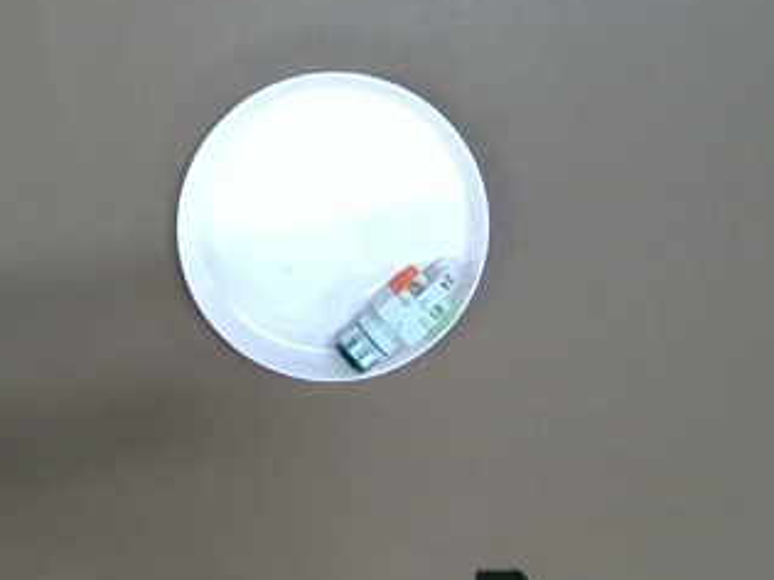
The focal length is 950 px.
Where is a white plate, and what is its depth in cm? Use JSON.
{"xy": [332, 180], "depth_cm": 57.1}
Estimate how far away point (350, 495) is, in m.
0.604
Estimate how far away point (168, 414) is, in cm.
59.8
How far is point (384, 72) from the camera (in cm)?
56.5
